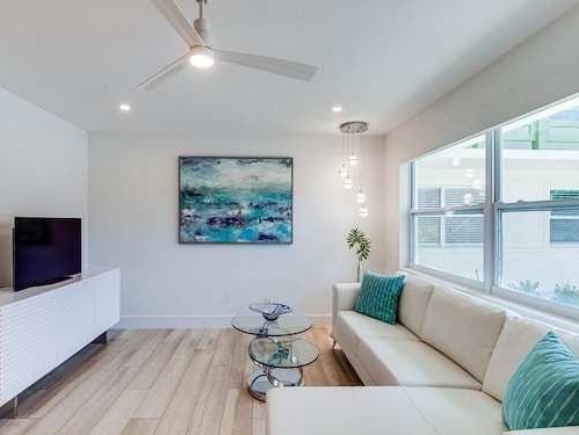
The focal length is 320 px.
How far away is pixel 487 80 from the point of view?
2.48 metres

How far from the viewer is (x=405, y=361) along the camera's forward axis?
2143 millimetres

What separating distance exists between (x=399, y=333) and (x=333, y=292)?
897mm

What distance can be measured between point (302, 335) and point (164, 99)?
3.00 metres

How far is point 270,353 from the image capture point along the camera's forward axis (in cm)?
256

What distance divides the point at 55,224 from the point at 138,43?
1924 millimetres

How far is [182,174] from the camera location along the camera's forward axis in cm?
399

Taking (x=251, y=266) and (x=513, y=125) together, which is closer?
(x=513, y=125)

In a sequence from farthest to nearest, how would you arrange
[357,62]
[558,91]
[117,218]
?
[117,218] > [357,62] > [558,91]

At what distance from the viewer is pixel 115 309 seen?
3.48 meters

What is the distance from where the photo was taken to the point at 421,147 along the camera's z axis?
343 centimetres

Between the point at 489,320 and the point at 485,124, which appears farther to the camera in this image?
the point at 485,124

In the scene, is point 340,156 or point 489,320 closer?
point 489,320

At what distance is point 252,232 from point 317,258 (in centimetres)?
91

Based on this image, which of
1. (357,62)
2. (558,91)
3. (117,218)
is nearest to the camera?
(558,91)

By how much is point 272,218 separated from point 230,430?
2488mm

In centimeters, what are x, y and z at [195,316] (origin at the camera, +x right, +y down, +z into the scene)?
(-122, 127, 401)

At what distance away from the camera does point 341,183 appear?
428cm

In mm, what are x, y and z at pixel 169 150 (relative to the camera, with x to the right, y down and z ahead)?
(-1545, -861, 4009)

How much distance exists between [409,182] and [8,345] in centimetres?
406

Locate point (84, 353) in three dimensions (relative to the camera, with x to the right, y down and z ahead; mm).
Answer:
(-2166, 1428, 3188)

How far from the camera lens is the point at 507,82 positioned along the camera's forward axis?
2.29 meters

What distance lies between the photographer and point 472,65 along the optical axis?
244cm
